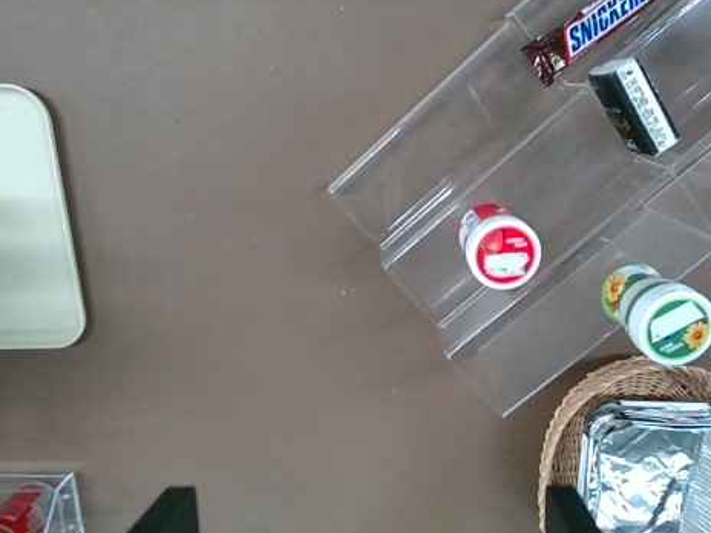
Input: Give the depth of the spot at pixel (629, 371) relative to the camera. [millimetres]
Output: 587
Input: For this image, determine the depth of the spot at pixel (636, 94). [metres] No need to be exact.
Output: 0.41
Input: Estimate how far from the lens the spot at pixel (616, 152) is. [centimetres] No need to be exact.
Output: 57
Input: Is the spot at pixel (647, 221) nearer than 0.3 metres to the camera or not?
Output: no
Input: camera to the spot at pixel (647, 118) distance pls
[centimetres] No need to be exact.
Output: 42
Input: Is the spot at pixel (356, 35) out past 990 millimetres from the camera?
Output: no
